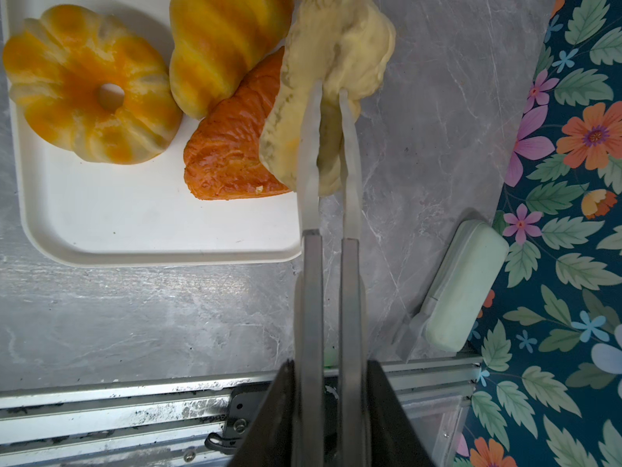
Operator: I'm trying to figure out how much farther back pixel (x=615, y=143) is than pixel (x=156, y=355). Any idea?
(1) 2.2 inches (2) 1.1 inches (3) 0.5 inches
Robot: (1) 2.2 inches
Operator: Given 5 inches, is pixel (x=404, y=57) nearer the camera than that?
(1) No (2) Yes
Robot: (1) No
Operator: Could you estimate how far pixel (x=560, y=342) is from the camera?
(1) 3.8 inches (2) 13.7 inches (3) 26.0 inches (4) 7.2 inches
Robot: (2) 13.7 inches
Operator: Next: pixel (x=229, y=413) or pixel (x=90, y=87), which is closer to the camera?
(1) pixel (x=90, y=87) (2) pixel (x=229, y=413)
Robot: (1) pixel (x=90, y=87)
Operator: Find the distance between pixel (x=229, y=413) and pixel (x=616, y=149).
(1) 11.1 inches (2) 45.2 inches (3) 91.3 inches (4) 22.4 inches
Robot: (4) 22.4 inches
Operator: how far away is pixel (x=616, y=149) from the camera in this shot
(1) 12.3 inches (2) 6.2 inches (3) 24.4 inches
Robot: (1) 12.3 inches
